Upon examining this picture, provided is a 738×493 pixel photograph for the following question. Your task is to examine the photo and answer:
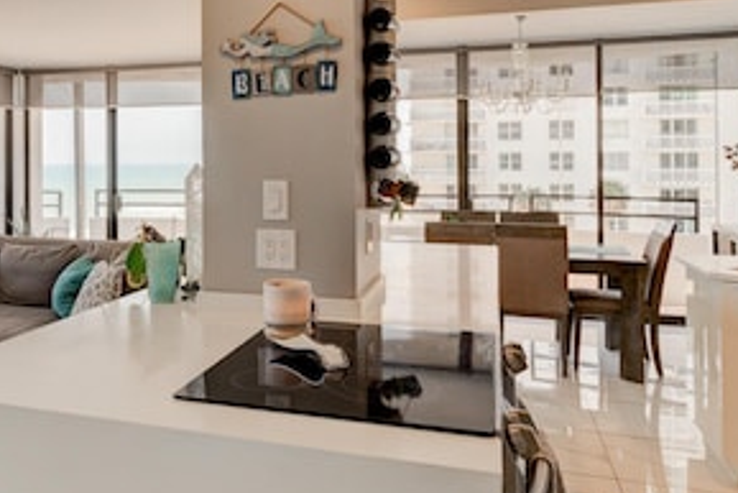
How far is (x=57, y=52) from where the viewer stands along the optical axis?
6.39 metres

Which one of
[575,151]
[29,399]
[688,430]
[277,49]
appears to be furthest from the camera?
[575,151]

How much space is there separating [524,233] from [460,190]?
1897 mm

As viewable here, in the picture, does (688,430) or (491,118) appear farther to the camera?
(491,118)

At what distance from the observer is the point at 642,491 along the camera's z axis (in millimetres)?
3410

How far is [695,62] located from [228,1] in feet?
16.5

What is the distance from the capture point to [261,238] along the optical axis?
2177 mm

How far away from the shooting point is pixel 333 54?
2.09m

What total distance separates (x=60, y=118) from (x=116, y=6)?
3.82 m

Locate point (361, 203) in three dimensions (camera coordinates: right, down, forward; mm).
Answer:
(-37, -138, 2223)

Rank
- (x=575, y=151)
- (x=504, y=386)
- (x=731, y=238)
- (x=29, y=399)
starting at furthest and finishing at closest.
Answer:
(x=575, y=151)
(x=731, y=238)
(x=504, y=386)
(x=29, y=399)

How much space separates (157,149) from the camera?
887cm

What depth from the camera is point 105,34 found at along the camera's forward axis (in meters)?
5.54

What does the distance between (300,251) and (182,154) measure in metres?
6.59

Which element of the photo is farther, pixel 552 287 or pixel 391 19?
pixel 552 287

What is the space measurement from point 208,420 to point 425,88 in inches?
220

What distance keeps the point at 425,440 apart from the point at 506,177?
556 cm

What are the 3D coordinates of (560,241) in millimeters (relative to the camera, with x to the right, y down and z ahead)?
(1066, -68, 4629)

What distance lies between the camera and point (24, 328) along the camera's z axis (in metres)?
3.91

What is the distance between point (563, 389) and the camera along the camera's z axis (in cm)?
469

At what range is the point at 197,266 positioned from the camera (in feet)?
7.51

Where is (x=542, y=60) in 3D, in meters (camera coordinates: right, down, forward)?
(1.39, -1.59, 6.29)

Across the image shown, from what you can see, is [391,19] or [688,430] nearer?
[391,19]
